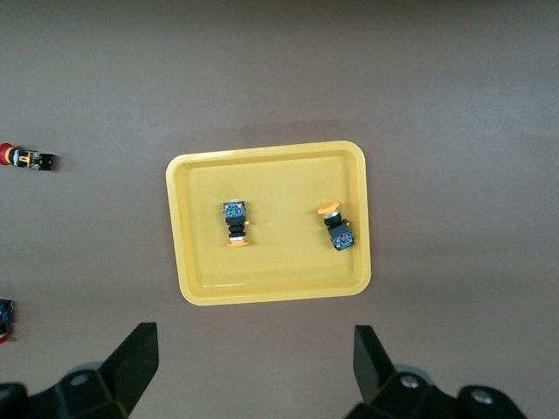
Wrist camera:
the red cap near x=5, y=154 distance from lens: 56.7 centimetres
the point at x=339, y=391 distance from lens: 63.4 centimetres
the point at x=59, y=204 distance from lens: 60.8 centimetres
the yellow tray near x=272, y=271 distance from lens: 61.1 centimetres
